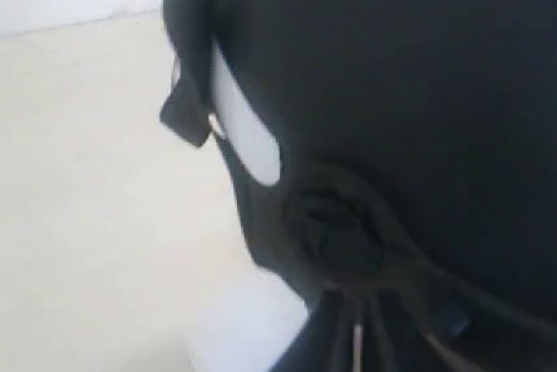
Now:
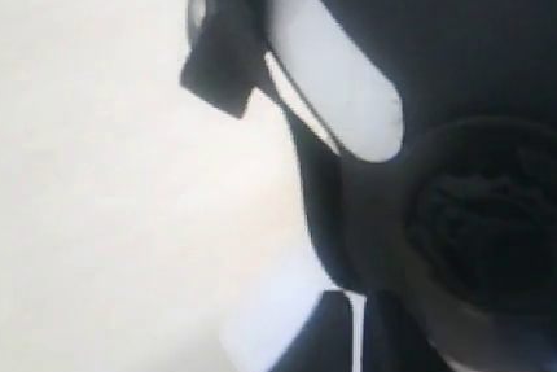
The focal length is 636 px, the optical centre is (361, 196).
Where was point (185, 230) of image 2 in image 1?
[169, 255]
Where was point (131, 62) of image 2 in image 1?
[140, 111]
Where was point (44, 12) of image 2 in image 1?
[71, 65]
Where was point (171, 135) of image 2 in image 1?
[167, 174]
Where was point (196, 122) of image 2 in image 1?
[190, 165]
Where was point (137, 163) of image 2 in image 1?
[135, 196]
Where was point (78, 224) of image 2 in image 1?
[77, 243]
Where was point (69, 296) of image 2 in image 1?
[61, 301]
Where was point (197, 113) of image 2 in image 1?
[192, 158]
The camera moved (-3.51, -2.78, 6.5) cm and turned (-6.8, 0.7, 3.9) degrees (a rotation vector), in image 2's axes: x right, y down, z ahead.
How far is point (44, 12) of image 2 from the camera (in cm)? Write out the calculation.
In image 1: (71, 65)
Lens distortion: small
Corrected for the turn = (71, 65) rotated by (6.8, -0.7, -3.9) degrees = (41, 4)
Disparity in y = 4 - 12 = -8 px, too small to triangulate
Depth by eye ≈ 54.4 cm
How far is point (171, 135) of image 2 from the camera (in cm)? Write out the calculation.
In image 1: (167, 174)
Lens distortion: small
Corrected for the turn = (167, 174) rotated by (6.8, -0.7, -3.9) degrees = (153, 111)
Disparity in y = 111 - 135 = -24 px
Pixels from centre = 111 - 196 = -85 px
Depth = (focal length · move down - pixels from centre · move ahead) / disparity = (636 · (-2.78) - (-85) · 6.5) / (-24) = (-1768.08 - (-552.5)) / (-24) = -1215.58 / (-24) = 50.6 cm
